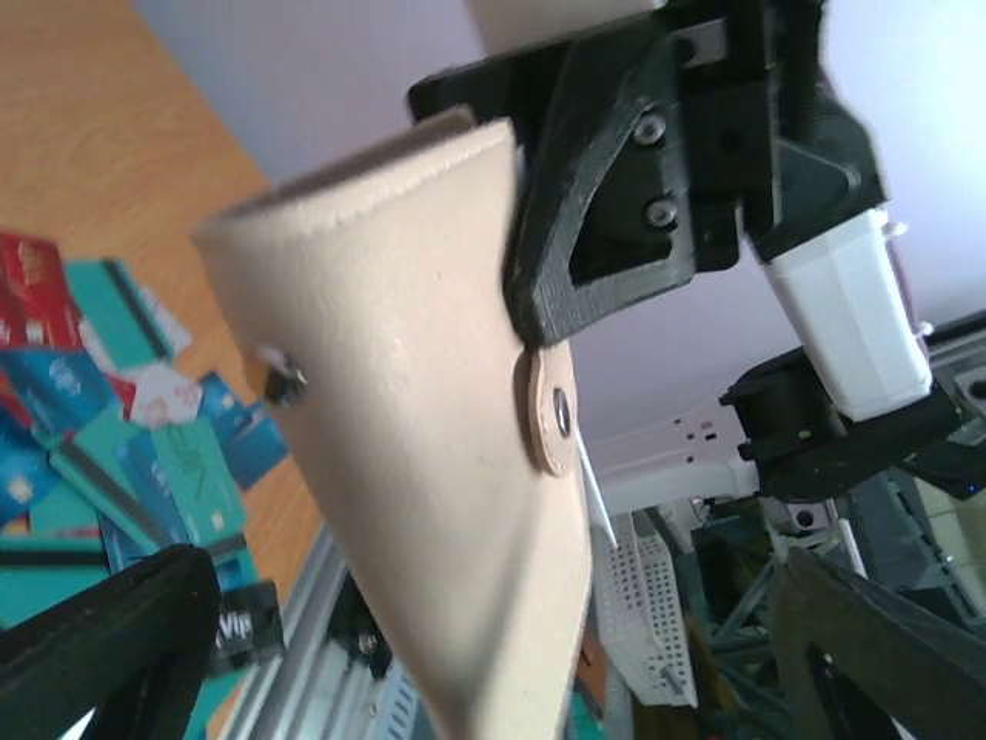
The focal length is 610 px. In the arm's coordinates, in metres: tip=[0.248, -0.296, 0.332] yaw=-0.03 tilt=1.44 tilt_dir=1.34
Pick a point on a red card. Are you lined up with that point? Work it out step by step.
Red card: pixel (28, 258)
Where the gripper would land if lowered vertically: (489, 580)
Error right in the picture ≈ -0.083 m
Error up in the picture ≈ 0.287 m
Picture right, in the arm's axes = (cos(yaw), sin(yaw)) = (cos(-0.03), sin(-0.03)) = (1.000, -0.030)
Picture up, in the arm's axes = (-sin(yaw), cos(yaw)) = (0.030, 1.000)
Move = error right * picture right + error up * picture up = -0.083 * (1.000, -0.030) + 0.287 * (0.030, 1.000) = (-0.074, 0.289) m
New position = tip + move = (0.248, -0.296) + (-0.074, 0.289) = (0.174, -0.007) m
Distance to move = sqrt((-0.074)^2 + 0.289^2) = 0.298 m
Lined up (within 0.02 m)? 0.298 >= 0.02, so no
